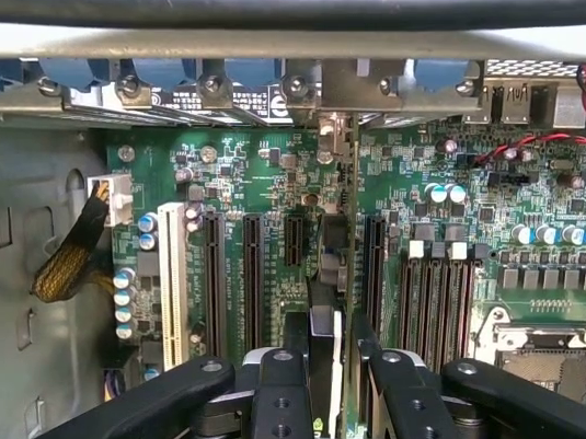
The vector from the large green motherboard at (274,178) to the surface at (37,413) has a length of 14.5 centimetres.
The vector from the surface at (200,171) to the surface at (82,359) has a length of 11.1 centimetres.
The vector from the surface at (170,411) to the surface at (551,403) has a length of 7.9 centimetres.
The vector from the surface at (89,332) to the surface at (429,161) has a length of 19.2 centimetres.
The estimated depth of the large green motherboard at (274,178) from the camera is 21.8 centimetres.
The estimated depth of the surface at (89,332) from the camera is 21.8 centimetres.
